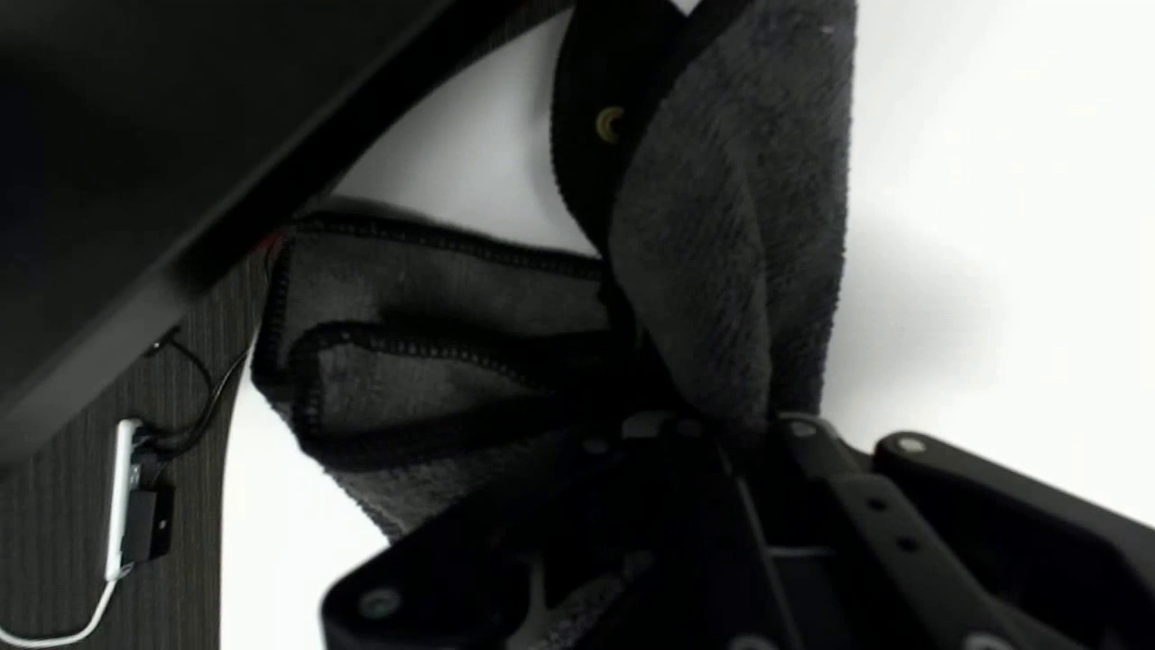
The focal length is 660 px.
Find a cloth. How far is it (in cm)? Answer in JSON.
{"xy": [451, 341], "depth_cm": 16.5}
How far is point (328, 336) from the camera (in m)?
0.159
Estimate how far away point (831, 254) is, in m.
0.140
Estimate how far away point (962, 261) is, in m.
0.177
